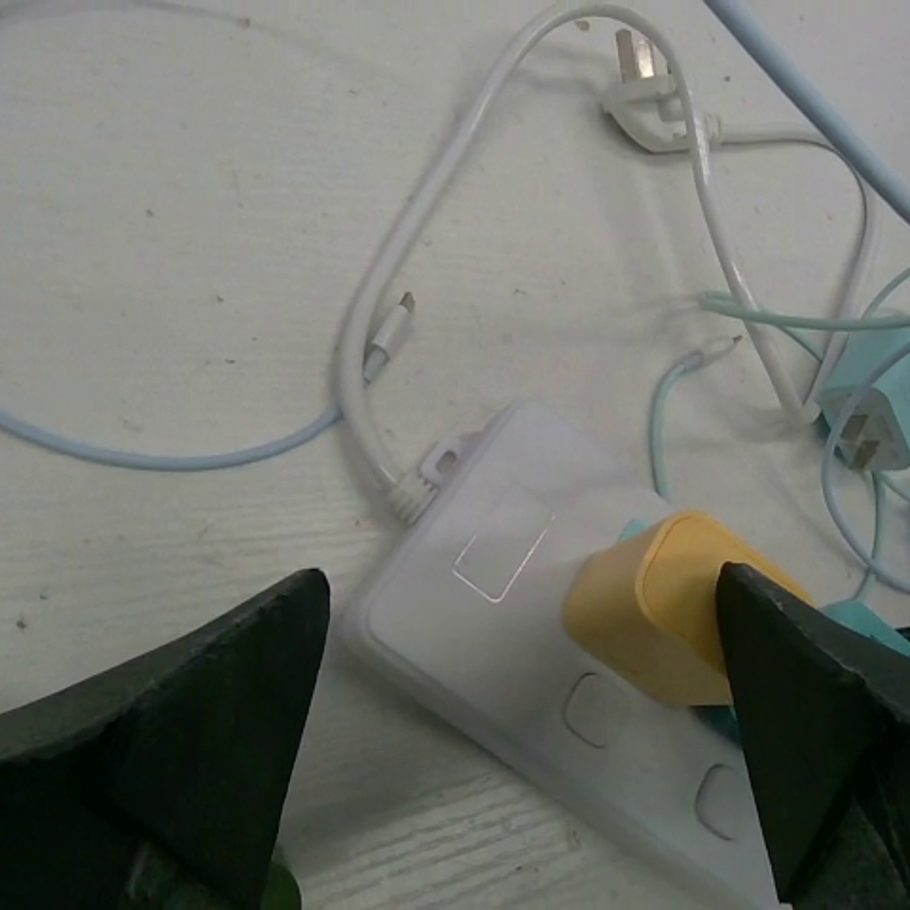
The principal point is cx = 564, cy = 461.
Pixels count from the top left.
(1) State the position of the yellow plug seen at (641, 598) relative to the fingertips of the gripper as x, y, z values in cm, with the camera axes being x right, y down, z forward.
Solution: (2.3, 0.2, -0.4)
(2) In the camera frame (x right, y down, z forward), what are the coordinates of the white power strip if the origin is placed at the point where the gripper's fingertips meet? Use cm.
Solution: (-1.7, 1.2, 2.4)
